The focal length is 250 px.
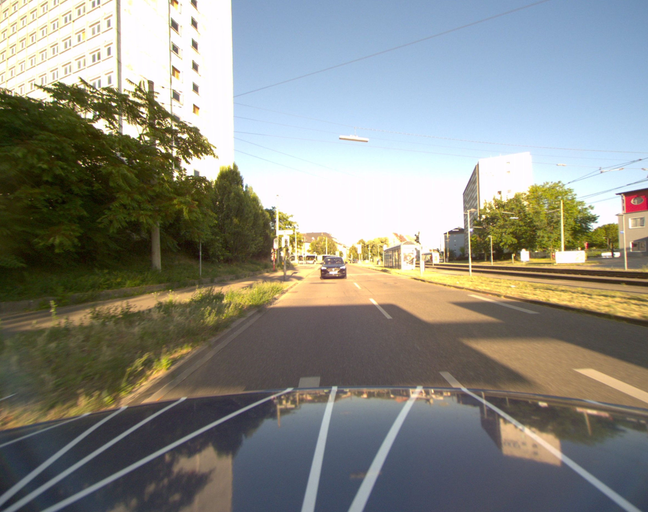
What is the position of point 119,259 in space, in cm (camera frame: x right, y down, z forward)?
(-958, 17, 1225)

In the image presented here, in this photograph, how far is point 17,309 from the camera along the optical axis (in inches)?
266

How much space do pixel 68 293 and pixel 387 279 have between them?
15.3 metres

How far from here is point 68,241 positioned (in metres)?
7.81

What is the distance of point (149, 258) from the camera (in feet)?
46.8

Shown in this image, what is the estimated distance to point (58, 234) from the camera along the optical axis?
25.3 feet

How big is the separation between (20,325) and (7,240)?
2.91 m

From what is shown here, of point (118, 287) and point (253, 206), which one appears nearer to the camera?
point (118, 287)

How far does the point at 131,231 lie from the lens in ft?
40.6

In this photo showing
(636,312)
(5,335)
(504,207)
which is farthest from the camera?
(504,207)

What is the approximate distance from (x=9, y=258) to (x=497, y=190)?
95.4m

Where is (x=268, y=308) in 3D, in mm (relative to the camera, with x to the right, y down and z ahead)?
(-1841, 1788, 8573)

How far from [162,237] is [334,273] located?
32.9ft

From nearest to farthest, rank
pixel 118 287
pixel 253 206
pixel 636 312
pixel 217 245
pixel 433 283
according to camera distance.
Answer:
pixel 636 312
pixel 118 287
pixel 433 283
pixel 217 245
pixel 253 206

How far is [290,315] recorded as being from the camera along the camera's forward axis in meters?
7.57

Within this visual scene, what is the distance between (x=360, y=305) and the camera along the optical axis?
8.59 metres

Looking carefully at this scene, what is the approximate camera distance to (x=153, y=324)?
563cm

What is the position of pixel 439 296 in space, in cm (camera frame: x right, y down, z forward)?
(465, 161, 983)

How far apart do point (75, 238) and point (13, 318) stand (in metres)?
2.54

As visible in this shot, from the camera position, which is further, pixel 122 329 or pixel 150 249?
pixel 150 249

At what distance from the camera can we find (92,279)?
9.85m

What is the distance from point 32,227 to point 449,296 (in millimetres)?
14718

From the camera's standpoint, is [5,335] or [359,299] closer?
[5,335]
